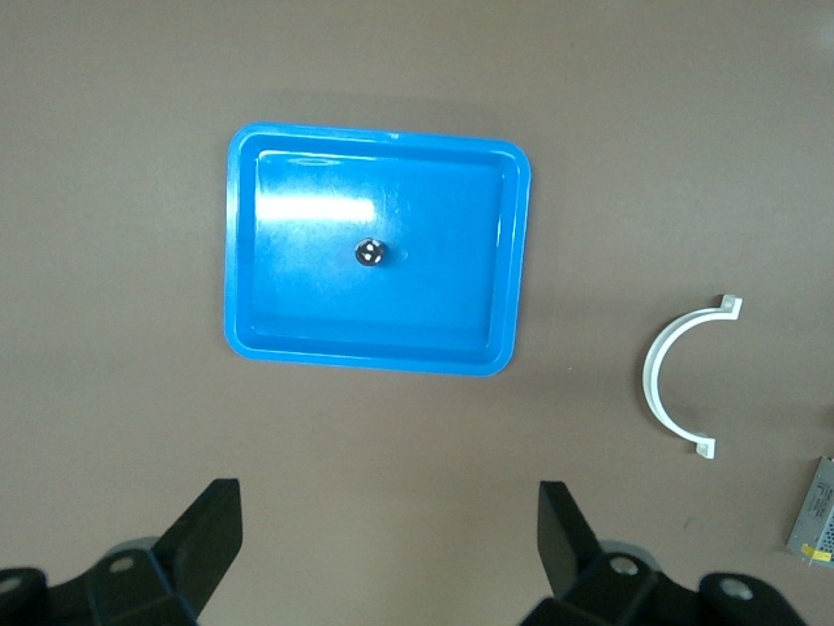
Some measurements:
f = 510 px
the blue tray seen at x=377, y=248 from gripper fingertips	41.1 cm.
